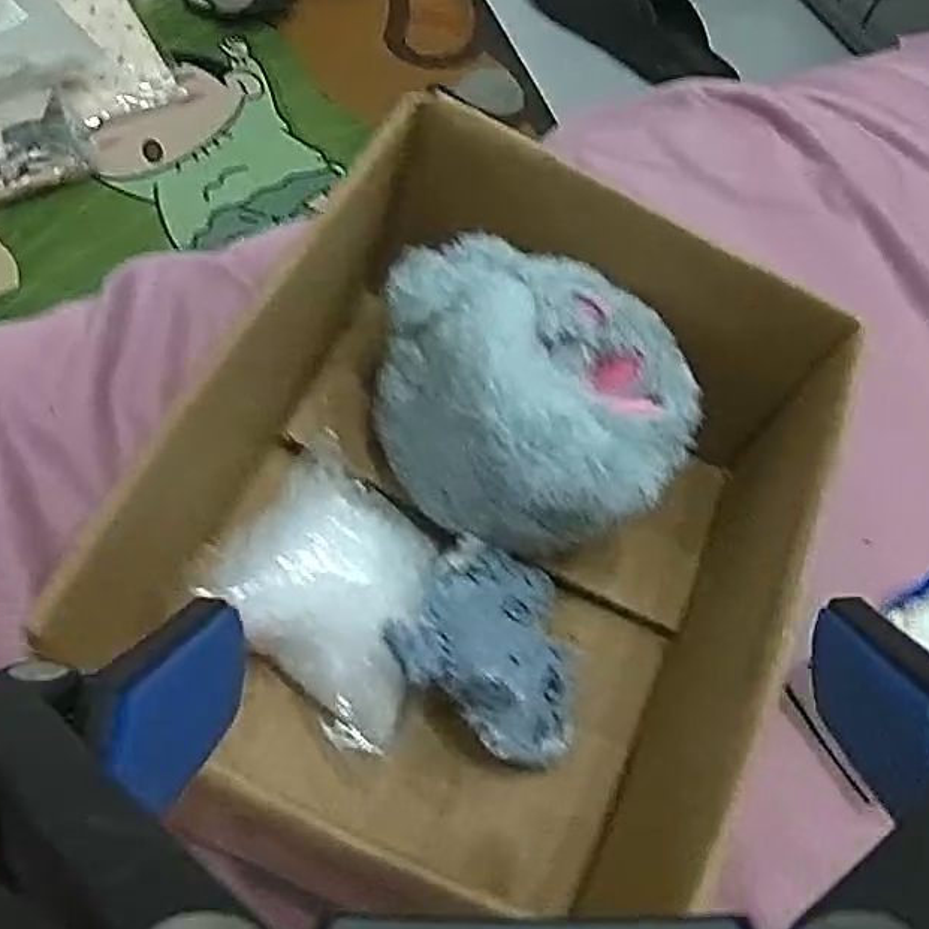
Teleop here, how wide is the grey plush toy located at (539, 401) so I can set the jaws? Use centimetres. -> ~8.9 cm.
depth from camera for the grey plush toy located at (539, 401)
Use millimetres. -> ~285 mm.
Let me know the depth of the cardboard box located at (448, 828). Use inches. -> ~10.9 in.
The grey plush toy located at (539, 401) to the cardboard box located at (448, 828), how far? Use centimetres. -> ~11.7 cm.
